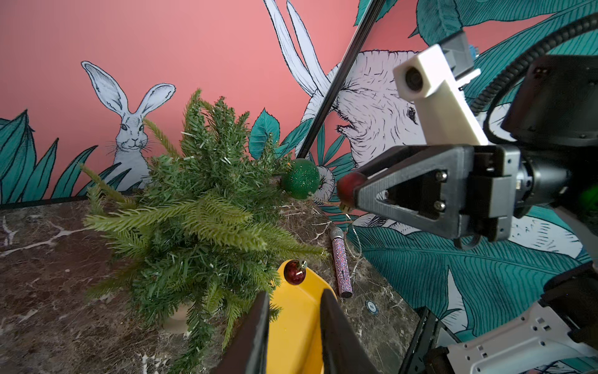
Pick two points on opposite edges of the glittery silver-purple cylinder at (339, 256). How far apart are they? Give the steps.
Real span ≈ 23.7 cm
Endpoints: (334, 225), (346, 298)
Span in the image = √((346 - 334)² + (298 - 225)²) = 74 px
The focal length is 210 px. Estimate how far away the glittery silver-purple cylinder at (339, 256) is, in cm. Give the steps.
Depth = focal length · real span / span in the image = 210 · 23.7 / 74 = 67.3 cm
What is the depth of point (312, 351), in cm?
44.1
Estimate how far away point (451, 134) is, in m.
0.17
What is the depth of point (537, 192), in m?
0.17
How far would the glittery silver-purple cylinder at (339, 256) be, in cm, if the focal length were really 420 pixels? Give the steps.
Depth = focal length · real span / span in the image = 420 · 23.7 / 74 = 134.5 cm
